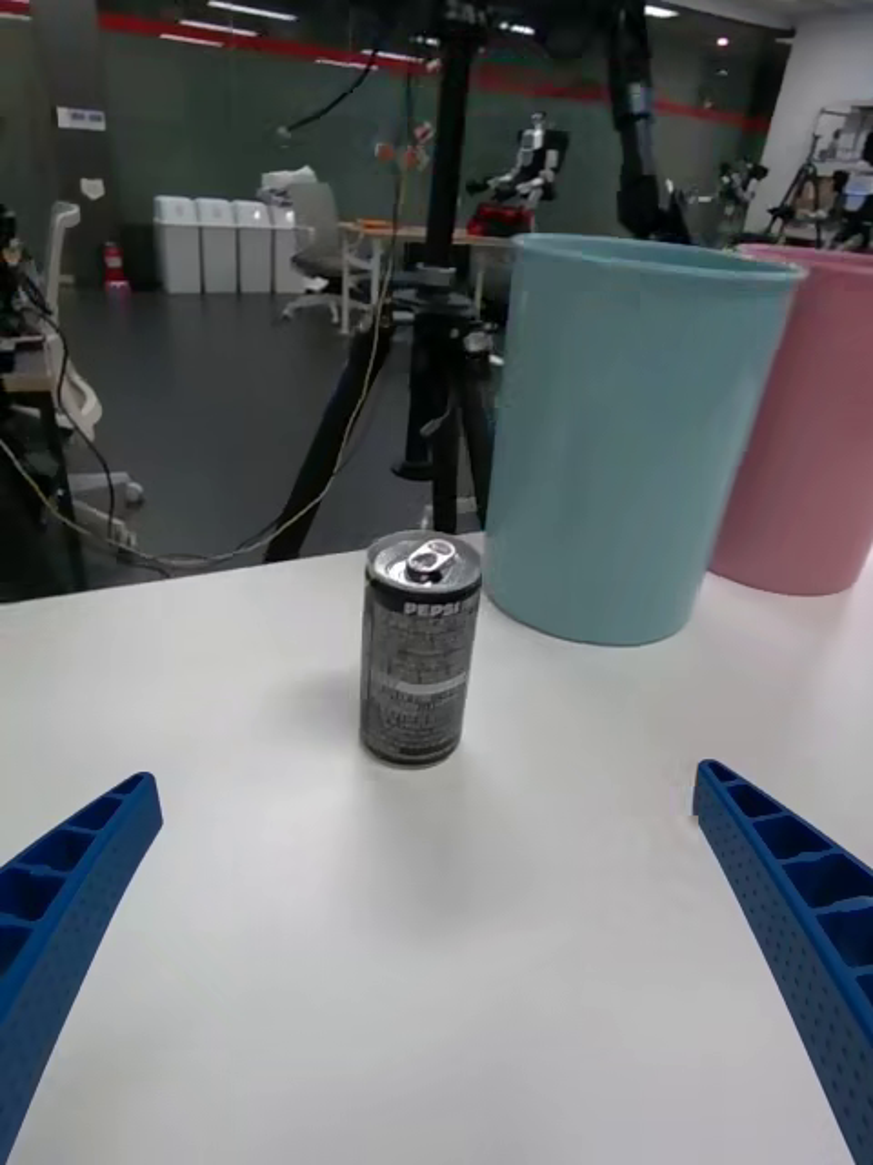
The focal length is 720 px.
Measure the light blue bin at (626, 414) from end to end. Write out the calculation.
Real span ≈ 26.4 cm
Opposite edges: (615, 643), (661, 245)
Span in the image = √((661 − 615)² + (643 − 245)²) = 401 px
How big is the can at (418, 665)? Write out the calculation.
Real span ≈ 11.0 cm
Opposite edges: (414, 766), (425, 535)
Span in the image = √((425 − 414)² + (766 − 535)²) = 231 px
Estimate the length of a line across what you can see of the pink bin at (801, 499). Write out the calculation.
Real span ≈ 26.6 cm
Opposite edges: (788, 592), (821, 251)
Span in the image = √((821 − 788)² + (592 − 251)²) = 343 px
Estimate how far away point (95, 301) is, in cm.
557.6
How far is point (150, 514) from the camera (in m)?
2.43
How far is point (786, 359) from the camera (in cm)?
46.1
